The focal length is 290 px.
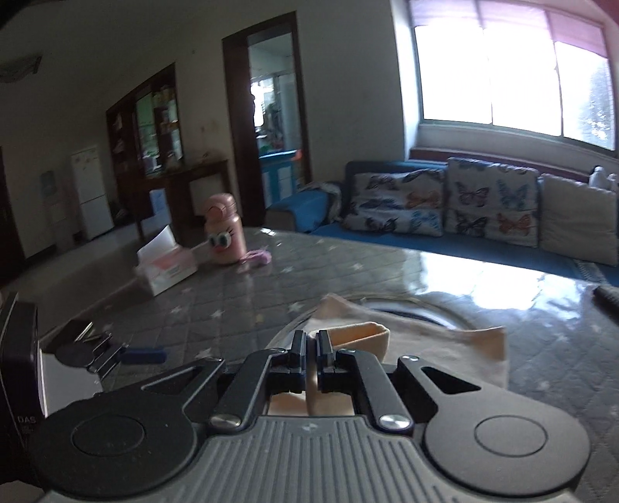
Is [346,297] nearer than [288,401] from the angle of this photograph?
No

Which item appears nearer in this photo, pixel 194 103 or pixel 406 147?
pixel 406 147

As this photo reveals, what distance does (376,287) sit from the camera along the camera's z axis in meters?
0.50

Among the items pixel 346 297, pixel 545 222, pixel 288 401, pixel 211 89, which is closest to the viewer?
pixel 288 401

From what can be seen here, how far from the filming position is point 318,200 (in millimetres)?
1760

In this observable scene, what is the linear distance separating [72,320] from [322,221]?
5.022ft

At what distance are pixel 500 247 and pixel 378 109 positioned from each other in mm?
1272

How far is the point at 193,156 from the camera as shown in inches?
115.39

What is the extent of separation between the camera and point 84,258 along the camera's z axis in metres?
3.02

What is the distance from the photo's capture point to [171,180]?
7.417 ft

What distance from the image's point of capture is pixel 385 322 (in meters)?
0.41

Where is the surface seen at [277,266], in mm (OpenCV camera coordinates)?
(-68, -4, 614)

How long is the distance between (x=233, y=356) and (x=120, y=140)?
4.98 metres

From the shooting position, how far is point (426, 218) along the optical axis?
1.60 metres

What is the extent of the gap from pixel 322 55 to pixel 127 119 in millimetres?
3548

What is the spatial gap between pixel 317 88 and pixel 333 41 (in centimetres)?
43.1

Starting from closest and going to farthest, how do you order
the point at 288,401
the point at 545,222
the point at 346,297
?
the point at 288,401 → the point at 346,297 → the point at 545,222

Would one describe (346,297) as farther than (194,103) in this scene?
No

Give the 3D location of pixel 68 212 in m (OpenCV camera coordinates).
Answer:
(-3.810, -0.886, 3.293)

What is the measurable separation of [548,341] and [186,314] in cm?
60.0

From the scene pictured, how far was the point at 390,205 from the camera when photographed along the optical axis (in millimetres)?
1701

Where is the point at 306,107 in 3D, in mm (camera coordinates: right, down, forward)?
(-25, -1308, 2082)

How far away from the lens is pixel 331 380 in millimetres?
93
